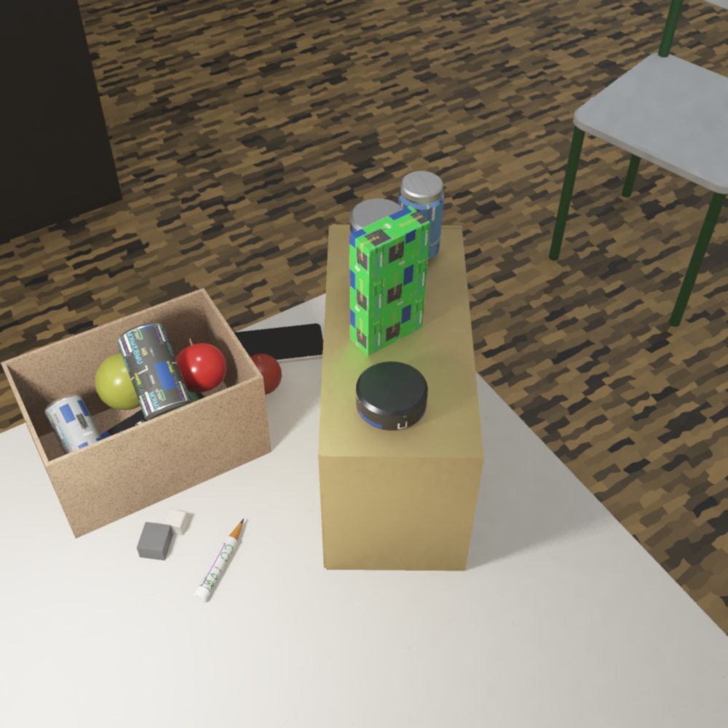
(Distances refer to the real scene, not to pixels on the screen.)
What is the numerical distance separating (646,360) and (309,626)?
1455 millimetres

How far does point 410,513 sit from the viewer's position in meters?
1.18

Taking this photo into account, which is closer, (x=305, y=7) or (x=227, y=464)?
(x=227, y=464)

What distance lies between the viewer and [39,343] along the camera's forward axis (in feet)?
7.99

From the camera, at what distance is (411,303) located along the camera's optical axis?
1.19 m

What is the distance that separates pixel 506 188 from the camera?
9.427 ft

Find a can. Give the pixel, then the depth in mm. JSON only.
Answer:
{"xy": [391, 395], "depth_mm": 1112}

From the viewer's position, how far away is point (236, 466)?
139.7 centimetres

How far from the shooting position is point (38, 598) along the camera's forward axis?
4.120 ft

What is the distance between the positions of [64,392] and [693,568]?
4.421ft

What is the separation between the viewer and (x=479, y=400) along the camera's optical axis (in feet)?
4.88

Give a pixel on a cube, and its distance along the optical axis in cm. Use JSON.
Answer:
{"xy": [177, 521], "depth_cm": 130.8}

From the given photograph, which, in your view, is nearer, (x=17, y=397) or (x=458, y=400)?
(x=458, y=400)

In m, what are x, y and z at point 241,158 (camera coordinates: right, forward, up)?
(-0.381, 2.964, 0.638)

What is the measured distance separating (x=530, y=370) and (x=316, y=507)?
1.15m

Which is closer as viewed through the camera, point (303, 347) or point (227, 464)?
point (227, 464)

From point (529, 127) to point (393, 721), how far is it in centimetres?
232.7

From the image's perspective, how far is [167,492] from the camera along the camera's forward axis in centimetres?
135.3

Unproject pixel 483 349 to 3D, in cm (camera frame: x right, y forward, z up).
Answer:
(30.3, 243.2, 3.8)
